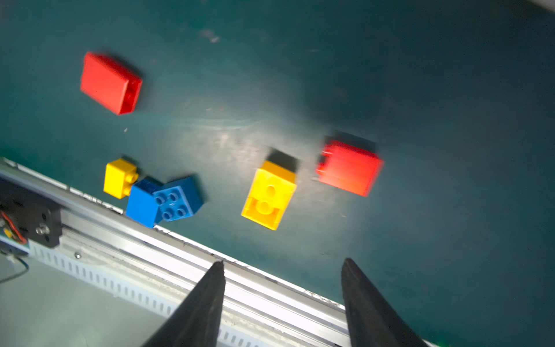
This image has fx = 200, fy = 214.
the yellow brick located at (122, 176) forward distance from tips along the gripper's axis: 11 centimeters
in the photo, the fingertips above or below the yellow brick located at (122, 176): below
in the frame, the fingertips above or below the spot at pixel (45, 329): above
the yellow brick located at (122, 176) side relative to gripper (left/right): left
